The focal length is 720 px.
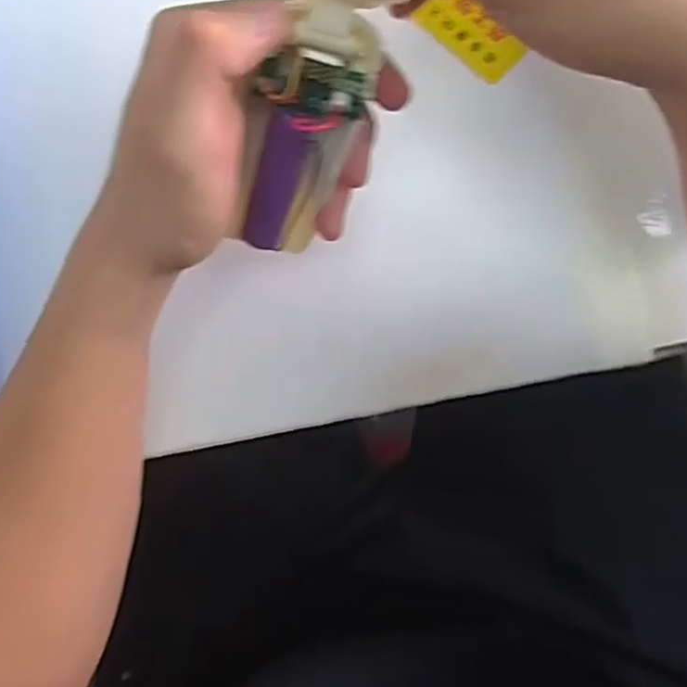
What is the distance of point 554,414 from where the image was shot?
1.728ft

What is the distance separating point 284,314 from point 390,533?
18.0cm

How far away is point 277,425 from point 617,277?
178 mm

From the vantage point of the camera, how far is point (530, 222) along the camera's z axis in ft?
1.178

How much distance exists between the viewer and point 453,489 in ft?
1.811

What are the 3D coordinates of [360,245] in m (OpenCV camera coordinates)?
(0.007, -0.053, 0.367)

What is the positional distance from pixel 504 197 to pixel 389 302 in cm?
7.7

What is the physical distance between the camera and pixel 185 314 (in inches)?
13.84

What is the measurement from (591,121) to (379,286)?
0.128m

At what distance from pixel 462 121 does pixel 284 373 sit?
0.505ft

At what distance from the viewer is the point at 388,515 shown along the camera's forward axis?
19.68 inches

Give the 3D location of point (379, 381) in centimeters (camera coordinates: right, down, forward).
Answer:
(1.6, 1.6, 37.3)

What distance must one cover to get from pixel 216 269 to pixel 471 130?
5.69 inches

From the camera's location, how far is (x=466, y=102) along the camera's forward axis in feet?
1.145

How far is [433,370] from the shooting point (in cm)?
37.2

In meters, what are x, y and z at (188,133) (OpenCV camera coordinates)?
(-0.047, -0.065, 0.208)

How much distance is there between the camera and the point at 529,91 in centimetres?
34.3

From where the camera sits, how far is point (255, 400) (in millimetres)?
363
